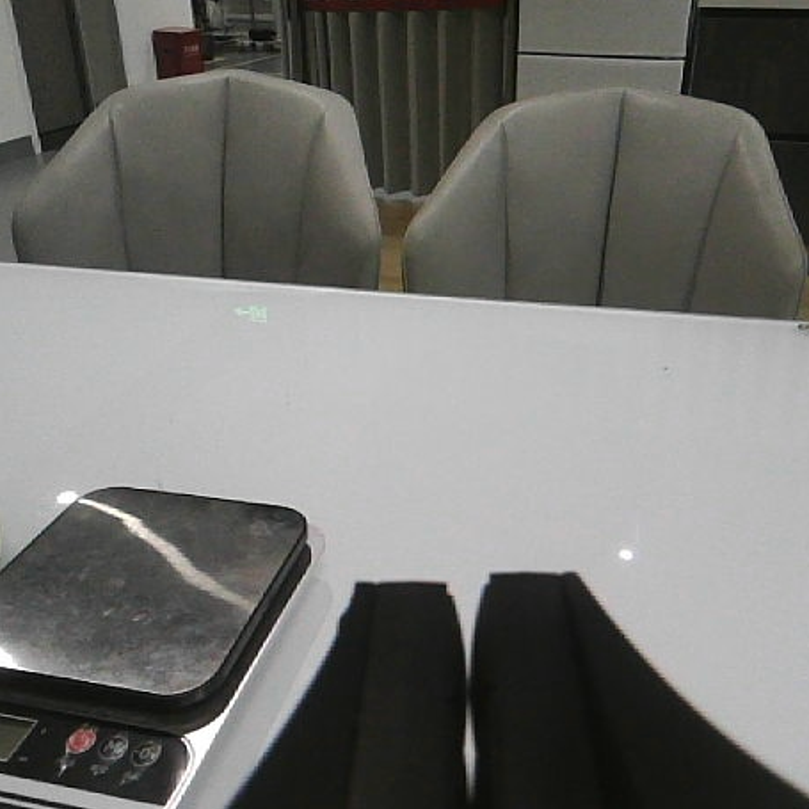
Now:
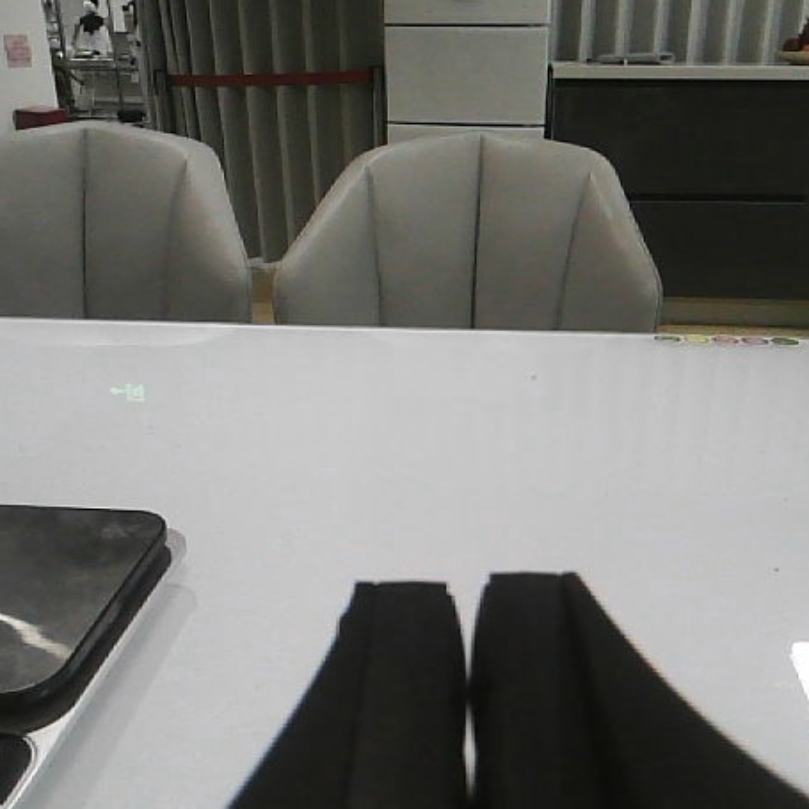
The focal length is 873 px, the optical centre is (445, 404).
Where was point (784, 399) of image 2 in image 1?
out of view
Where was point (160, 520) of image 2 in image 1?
[302, 517]
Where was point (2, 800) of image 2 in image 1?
[164, 801]
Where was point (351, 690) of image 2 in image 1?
on the gripper
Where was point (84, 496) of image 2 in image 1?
[228, 476]
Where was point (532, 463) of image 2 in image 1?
[662, 468]
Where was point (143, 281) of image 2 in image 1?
[277, 234]
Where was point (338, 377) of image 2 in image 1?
[467, 357]
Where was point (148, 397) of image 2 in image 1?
[285, 369]
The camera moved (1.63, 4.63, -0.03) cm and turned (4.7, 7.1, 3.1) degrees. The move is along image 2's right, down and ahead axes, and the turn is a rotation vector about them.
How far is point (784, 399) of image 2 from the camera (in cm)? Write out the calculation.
Match in image 1: out of view, so can't triangulate
Depth ≈ 71.2 cm
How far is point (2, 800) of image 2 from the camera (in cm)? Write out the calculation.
Match in image 1: (164, 801)
Lens distortion: small
Corrected for the turn = (164, 801) rotated by (-4.7, -7.1, -3.1) degrees = (50, 933)
Parallax in y = 933 - 800 = 133 px
Pixels from centre = 933 - 404 = 529 px
Depth = (focal length · move down - pixels from centre · move ahead) / parallax = (873 · 4.63 - 529 · (-0.03)) / 133 = (4041.99 - (-15.87)) / 133 = 4057.86 / 133 = 30.5 cm
